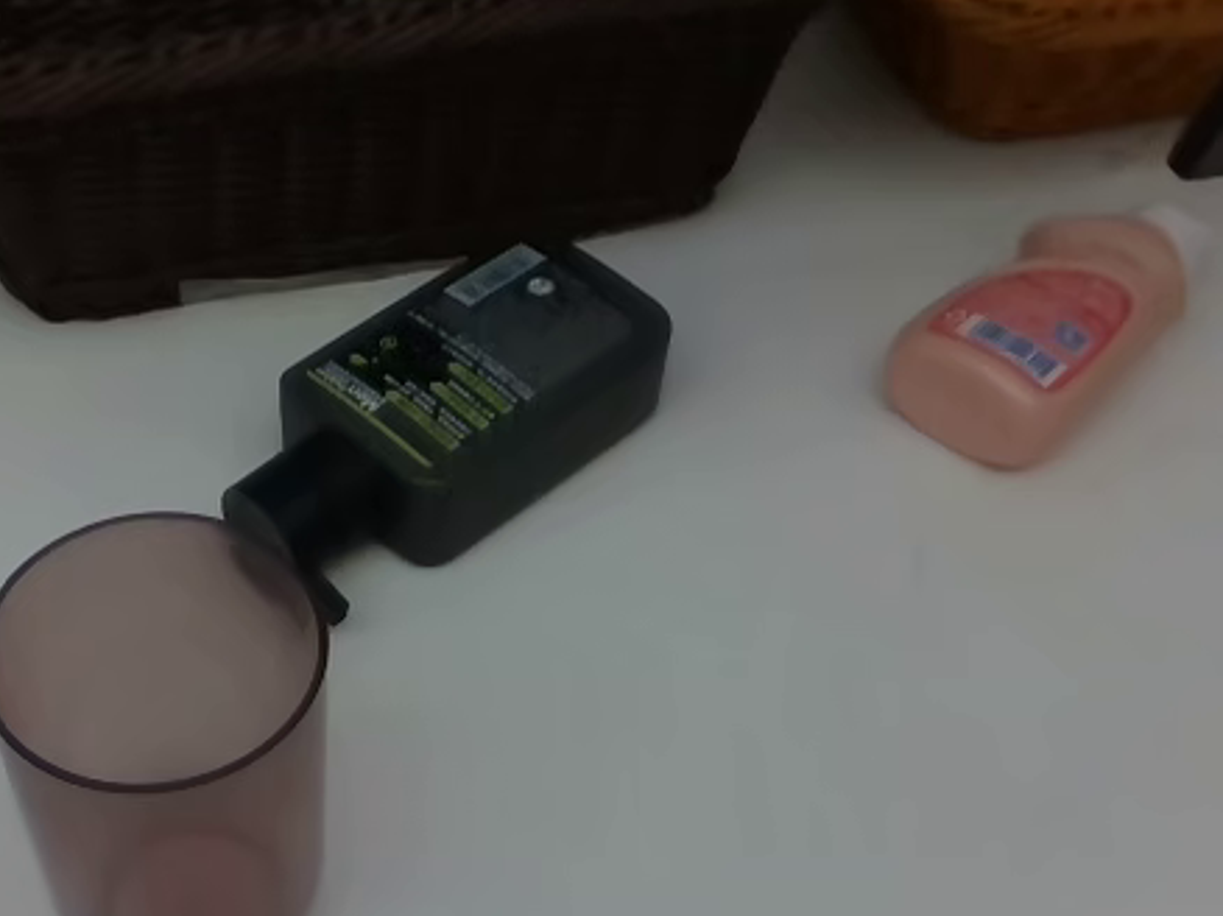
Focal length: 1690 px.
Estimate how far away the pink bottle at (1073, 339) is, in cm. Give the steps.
True size: about 4.7 cm
Opposite edges: (1001, 271), (1119, 382)
Apparent size = sqrt((1119 - 1001)^2 + (382 - 271)^2) = 162 px
Depth = focal length * true size / apparent size = 1690 * 4.7 / 162 = 49.0 cm
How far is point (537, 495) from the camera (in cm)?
48.4
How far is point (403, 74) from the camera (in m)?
0.474
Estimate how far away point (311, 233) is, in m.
0.524
